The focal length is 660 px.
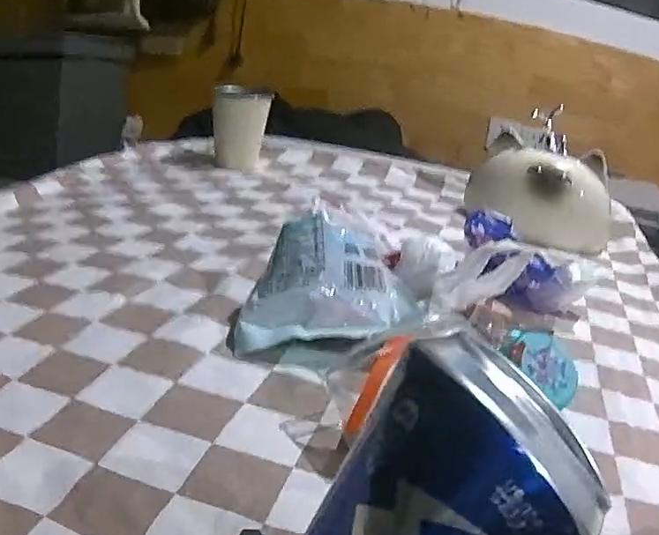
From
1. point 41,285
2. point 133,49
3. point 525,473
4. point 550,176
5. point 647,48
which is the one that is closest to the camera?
point 525,473

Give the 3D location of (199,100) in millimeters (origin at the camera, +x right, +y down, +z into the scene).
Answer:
(-366, -489, 1829)

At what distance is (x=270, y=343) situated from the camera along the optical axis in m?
0.37

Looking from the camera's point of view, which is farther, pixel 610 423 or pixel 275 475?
pixel 610 423

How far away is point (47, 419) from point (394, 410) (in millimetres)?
232

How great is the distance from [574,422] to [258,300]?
19.8 centimetres

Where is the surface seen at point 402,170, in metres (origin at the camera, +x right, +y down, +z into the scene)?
(0.100, -0.137, 0.911)

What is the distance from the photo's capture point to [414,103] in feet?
5.64

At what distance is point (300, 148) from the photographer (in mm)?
993

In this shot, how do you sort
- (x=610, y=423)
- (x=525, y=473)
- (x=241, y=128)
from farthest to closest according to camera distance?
(x=241, y=128)
(x=610, y=423)
(x=525, y=473)

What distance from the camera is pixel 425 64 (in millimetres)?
1685

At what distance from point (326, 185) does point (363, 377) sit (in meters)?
0.49

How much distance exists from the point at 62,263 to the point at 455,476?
44.2cm

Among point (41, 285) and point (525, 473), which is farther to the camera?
point (41, 285)

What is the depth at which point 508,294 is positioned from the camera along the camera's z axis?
1.758 feet

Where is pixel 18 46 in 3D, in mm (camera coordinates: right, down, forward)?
(-780, -599, 1495)

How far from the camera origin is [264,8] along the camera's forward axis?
5.680 ft

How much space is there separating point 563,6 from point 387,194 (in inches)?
43.28

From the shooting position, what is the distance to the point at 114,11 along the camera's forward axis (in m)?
1.70

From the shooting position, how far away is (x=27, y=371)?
0.32m

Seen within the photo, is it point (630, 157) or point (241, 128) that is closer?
point (241, 128)

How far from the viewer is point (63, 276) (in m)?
0.45

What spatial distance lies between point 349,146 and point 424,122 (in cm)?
35.0
